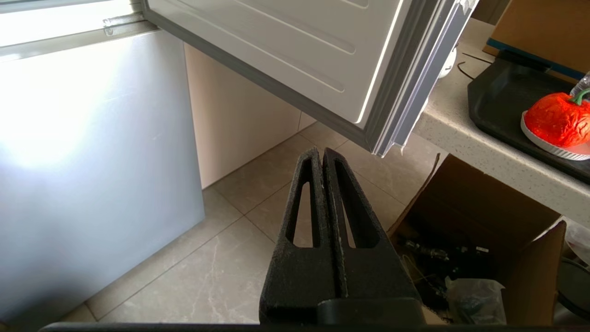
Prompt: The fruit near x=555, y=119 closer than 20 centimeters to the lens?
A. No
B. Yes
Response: A

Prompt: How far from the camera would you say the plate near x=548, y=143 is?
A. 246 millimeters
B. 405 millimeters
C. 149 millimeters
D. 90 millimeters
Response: B

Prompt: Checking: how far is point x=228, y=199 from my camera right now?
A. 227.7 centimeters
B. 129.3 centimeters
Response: B

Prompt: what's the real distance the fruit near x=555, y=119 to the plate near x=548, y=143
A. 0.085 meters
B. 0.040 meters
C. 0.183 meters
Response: B

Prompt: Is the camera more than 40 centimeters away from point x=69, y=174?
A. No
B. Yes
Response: B

